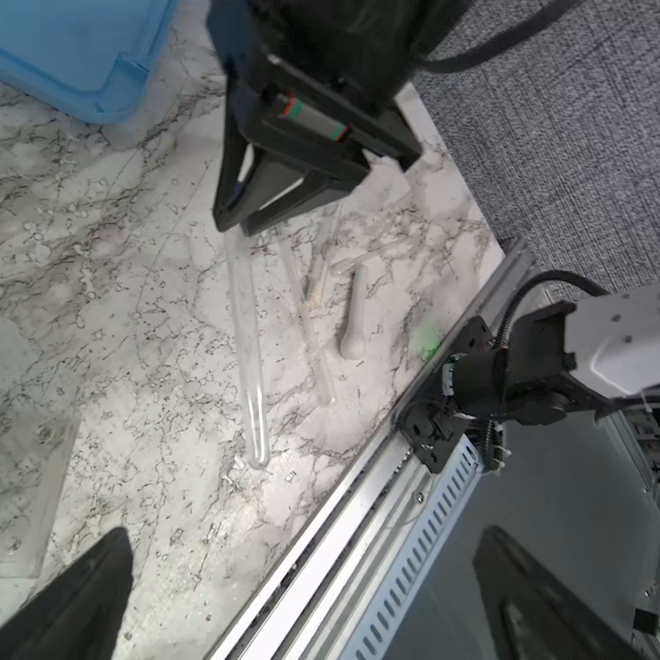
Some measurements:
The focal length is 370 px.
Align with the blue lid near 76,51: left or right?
left
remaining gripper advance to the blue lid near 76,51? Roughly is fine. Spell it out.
two hundred seventy-seven millimetres
